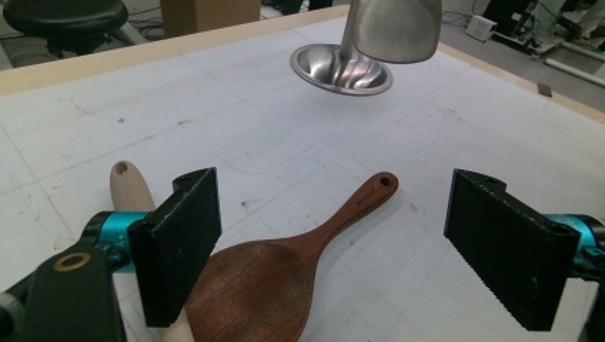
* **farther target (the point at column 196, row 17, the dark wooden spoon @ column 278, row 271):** The point at column 196, row 17.
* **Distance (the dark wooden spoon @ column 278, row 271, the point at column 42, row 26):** 106.1 cm.
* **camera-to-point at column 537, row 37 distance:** 244.7 cm.
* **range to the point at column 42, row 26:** 84.6 cm.
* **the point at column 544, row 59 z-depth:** 240.8 cm.
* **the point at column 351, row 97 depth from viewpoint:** 38.9 cm.
